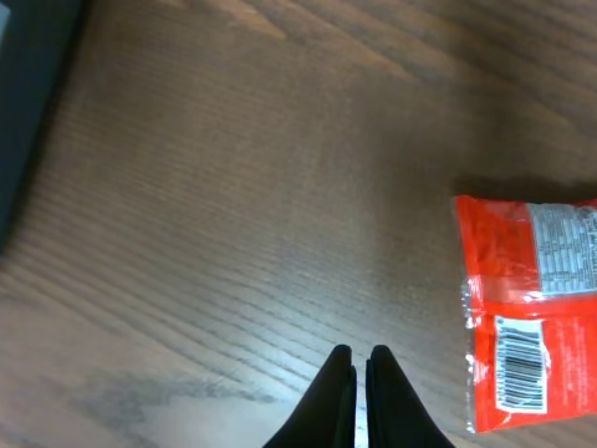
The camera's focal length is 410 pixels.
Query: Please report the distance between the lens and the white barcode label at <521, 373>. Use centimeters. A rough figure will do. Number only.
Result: 18
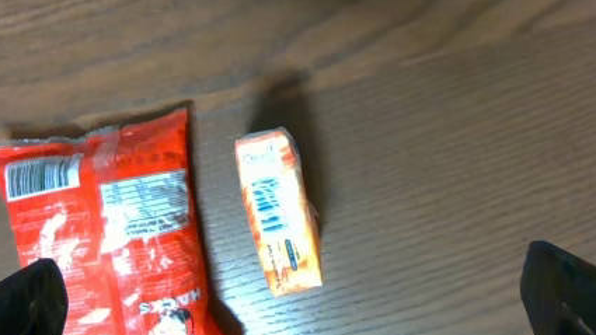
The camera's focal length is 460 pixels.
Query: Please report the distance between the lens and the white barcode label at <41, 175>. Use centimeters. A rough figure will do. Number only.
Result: 24
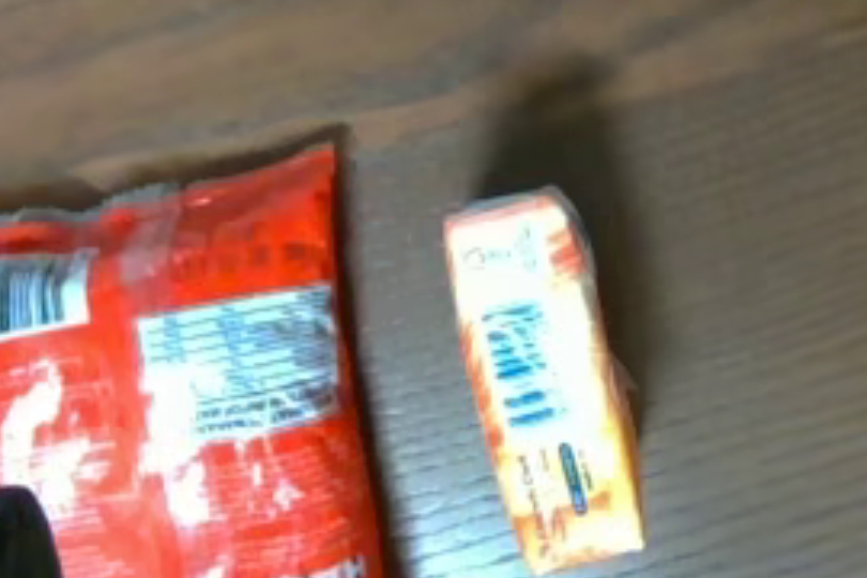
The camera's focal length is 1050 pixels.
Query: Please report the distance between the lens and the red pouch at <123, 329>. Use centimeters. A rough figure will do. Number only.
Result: 23
